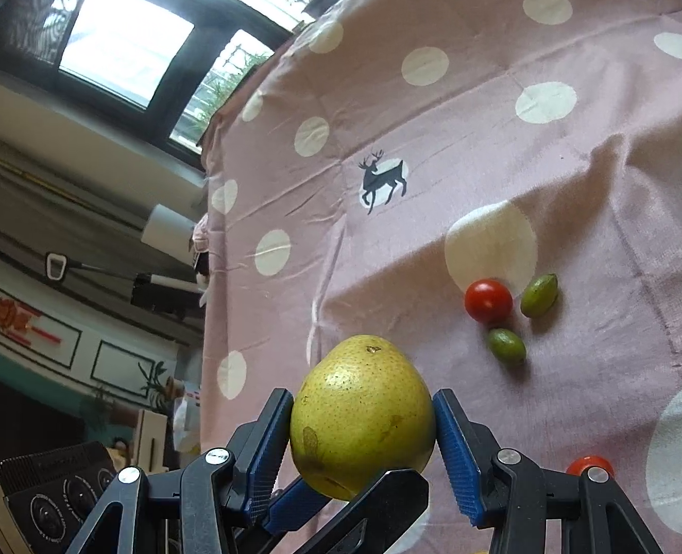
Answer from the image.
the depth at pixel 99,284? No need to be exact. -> From where the picture was taken, pixel 99,284 is about 1.42m away.
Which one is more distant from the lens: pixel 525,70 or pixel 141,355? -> Between pixel 525,70 and pixel 141,355, the more distant from the lens is pixel 141,355.
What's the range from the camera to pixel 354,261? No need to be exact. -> Seen from the camera, pixel 354,261 lies at a depth of 0.30m.
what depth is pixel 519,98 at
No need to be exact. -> Relative to the camera, pixel 519,98 sits at a depth of 0.25m.
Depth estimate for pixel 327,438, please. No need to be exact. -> Measured from the camera, pixel 327,438 is 0.09m away.
